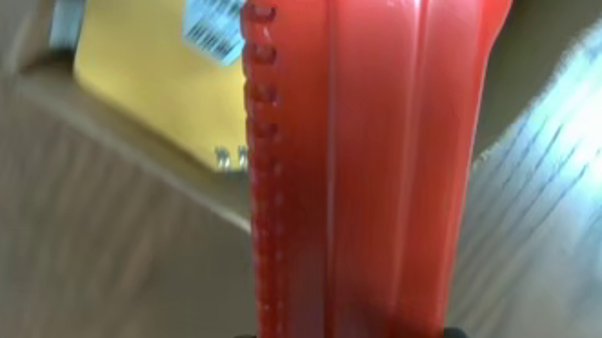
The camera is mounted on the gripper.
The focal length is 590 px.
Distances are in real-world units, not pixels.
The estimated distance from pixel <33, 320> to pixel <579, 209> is 32.1 cm.
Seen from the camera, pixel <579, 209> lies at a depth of 28.6 cm.
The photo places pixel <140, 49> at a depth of 18.6 cm.
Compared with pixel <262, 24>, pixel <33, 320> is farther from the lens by 30.9 cm.
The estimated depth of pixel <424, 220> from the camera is 7.0 cm.
